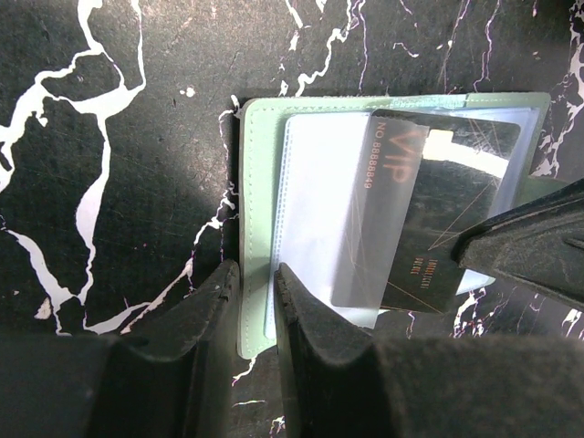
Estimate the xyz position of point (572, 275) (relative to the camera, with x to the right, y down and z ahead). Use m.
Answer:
(0.106, 0.021, 0.157)

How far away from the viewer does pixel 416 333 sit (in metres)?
0.23

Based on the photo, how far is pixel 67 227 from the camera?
0.374ft

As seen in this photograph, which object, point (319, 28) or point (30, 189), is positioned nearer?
point (30, 189)

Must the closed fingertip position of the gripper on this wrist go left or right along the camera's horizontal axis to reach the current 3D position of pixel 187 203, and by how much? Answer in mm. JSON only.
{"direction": "left", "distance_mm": 21}

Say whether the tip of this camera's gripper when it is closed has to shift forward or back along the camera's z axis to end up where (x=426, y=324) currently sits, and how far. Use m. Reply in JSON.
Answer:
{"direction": "forward", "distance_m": 0.080}

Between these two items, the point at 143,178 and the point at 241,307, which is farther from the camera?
the point at 241,307

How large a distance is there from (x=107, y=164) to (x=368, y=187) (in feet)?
0.31

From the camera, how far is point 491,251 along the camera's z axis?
0.16 m

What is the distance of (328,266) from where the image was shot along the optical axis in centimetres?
16.3

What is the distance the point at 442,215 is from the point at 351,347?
0.10 meters

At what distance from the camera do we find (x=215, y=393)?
0.09 meters

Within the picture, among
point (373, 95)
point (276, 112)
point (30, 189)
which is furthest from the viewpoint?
point (373, 95)

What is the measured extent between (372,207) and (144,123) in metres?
0.09

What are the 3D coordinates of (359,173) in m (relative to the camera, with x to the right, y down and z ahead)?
(0.025, -0.017, 0.151)

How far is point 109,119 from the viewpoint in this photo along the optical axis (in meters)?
0.11

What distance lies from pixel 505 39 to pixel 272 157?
11.7 centimetres

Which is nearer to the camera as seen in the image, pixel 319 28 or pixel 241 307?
pixel 319 28

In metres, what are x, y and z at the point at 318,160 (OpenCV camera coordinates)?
(0.009, -0.021, 0.141)

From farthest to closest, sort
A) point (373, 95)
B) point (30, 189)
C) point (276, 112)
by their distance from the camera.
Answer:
point (373, 95) > point (276, 112) > point (30, 189)

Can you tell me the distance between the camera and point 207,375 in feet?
0.24

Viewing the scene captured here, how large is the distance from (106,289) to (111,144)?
4.9cm

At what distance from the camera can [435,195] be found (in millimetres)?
158

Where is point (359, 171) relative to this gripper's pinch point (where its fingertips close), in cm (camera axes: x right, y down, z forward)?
(3.9, -3.7, 0.2)

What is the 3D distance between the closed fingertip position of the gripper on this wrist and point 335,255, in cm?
3.5

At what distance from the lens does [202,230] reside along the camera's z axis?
137 millimetres

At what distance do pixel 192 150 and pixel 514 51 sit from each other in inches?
5.82
